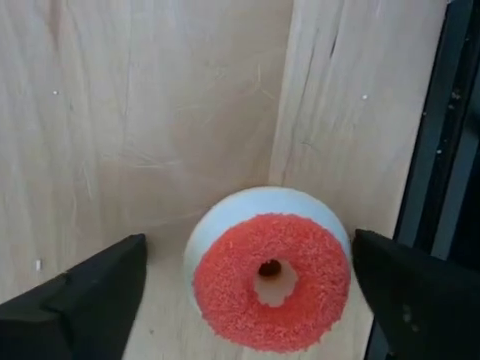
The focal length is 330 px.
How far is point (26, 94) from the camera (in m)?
0.10
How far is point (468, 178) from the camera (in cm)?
9.8
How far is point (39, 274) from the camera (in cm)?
11.1
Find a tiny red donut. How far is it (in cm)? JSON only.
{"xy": [280, 329], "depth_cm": 9.2}
